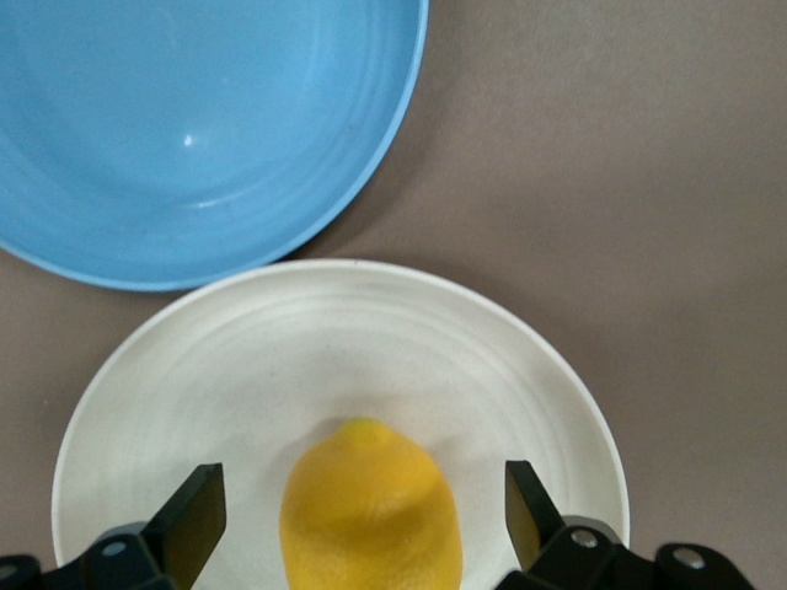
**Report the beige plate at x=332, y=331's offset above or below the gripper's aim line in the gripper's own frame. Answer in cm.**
up 4.3 cm

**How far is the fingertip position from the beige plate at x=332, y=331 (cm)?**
5.5 cm

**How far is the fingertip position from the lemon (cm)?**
1.3 cm

